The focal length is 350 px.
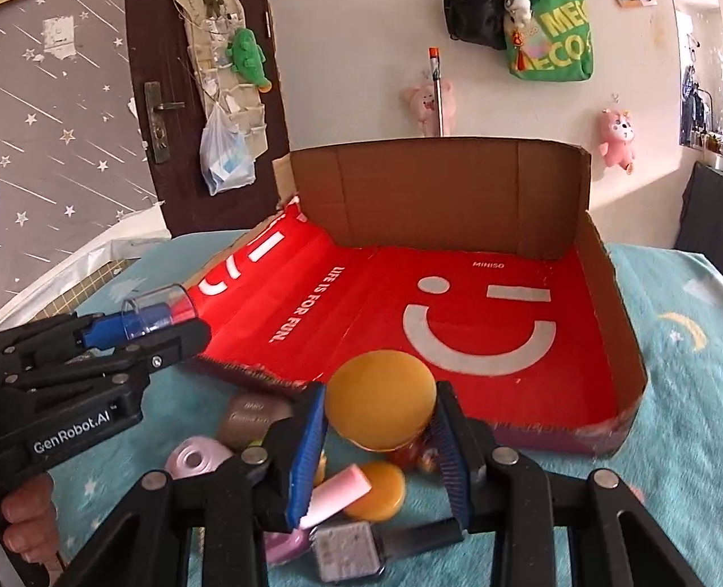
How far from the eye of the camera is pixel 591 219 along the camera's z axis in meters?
0.27

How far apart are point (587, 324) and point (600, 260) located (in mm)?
53

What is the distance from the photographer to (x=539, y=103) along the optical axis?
3.476 ft

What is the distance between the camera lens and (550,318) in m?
0.28

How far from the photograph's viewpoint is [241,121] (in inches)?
43.64

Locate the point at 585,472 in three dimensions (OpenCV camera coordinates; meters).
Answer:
(0.135, 0.108, 0.157)

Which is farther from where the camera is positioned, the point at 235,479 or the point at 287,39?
the point at 287,39

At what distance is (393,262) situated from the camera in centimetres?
40.3

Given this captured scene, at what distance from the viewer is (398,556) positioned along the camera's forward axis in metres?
0.13

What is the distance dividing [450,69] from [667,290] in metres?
1.20

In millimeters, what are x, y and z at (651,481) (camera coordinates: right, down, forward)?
(177, 115, 133)

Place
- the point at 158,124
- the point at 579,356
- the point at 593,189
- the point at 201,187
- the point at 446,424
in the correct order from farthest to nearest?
the point at 593,189
the point at 201,187
the point at 158,124
the point at 579,356
the point at 446,424

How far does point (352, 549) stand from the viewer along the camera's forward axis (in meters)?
0.14

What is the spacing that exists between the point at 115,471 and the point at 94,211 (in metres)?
0.70

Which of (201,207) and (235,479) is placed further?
(201,207)

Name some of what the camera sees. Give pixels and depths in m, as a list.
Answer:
- orange-lidded jar [380, 403]: 0.110 m
- red box [490, 306]: 0.311 m

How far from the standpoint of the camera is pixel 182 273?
0.49 metres

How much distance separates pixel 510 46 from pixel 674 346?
113.9 centimetres
